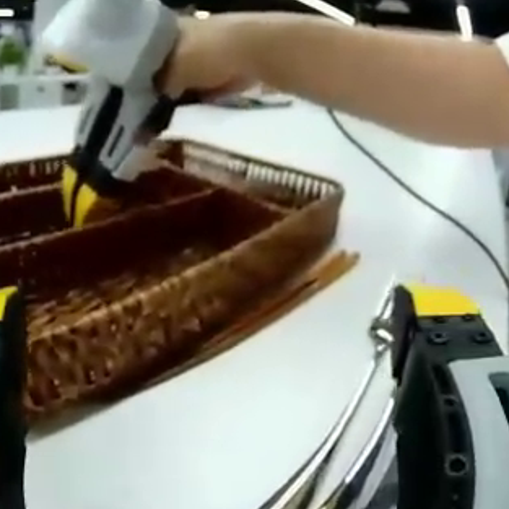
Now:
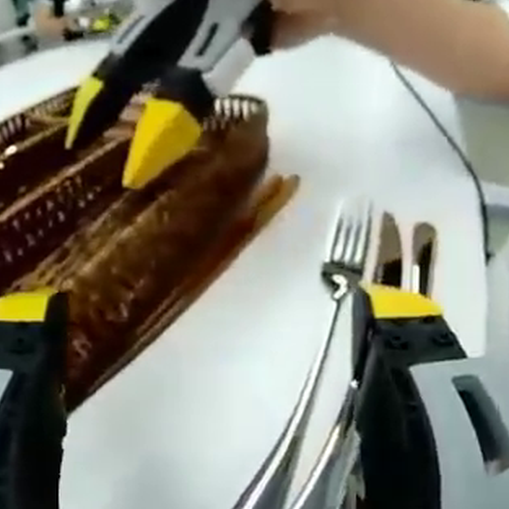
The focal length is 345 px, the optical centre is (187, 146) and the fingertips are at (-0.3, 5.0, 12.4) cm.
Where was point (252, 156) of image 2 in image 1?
[323, 228]
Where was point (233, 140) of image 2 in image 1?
[307, 212]
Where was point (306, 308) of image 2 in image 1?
[353, 354]
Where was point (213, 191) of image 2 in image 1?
[291, 246]
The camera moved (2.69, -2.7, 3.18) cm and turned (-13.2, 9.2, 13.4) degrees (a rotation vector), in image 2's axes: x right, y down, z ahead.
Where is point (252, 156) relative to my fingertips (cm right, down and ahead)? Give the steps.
Same point in image 1: (323, 228)
Lens distortion: too large to triangulate
Estimated depth ≈ 25.8 cm
Right of the camera = (x - centre x) * depth / focal length = (252 - 187) * 25.8 / 345 = 4.9 cm
Down from the camera = (y - centre y) * depth / focal length = (156 - 146) * 25.8 / 345 = 0.7 cm
From the fingertips = (right, down, depth) - fingertips = (4.9, 0.7, 25.8) - (-0.3, 5.0, 12.4) = (5.2, -4.3, 13.4) cm
If I closed now, would that point be between the fingertips? no
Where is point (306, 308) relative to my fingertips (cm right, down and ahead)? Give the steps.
Same point in image 1: (353, 354)
Lens distortion: too large to triangulate
Estimated depth ≈ 15.8 cm
Right of the camera ≈ 6.2 cm
Down from the camera ≈ 8.5 cm
From the fingertips = (right, down, depth) - fingertips = (6.2, 8.5, 15.8) - (-0.3, 5.0, 12.4) = (6.5, 3.5, 3.4) cm
If I closed now, would that point be between the fingertips? no
